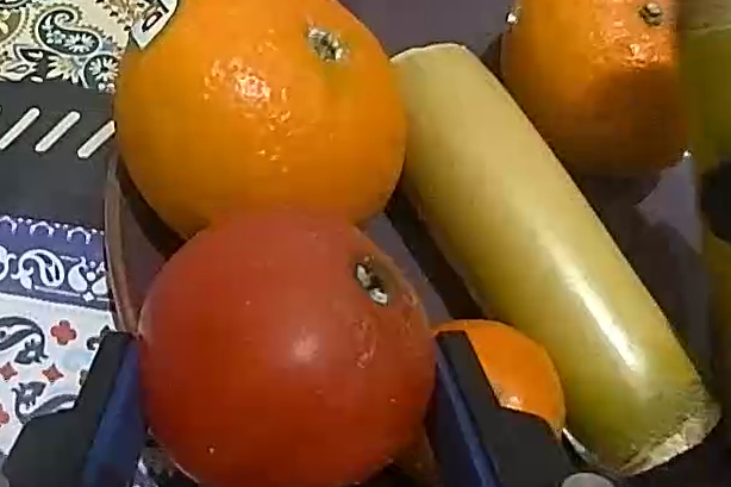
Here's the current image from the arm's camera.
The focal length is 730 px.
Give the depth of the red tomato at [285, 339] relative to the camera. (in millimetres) 97 mm or so.
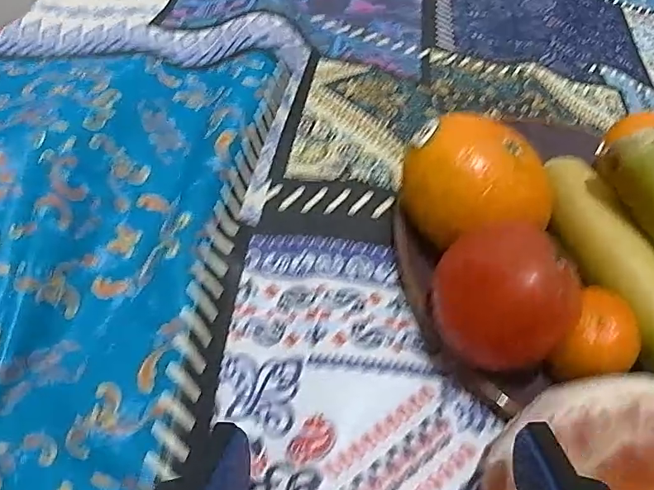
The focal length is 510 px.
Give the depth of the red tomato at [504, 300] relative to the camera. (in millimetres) 143 mm or so.
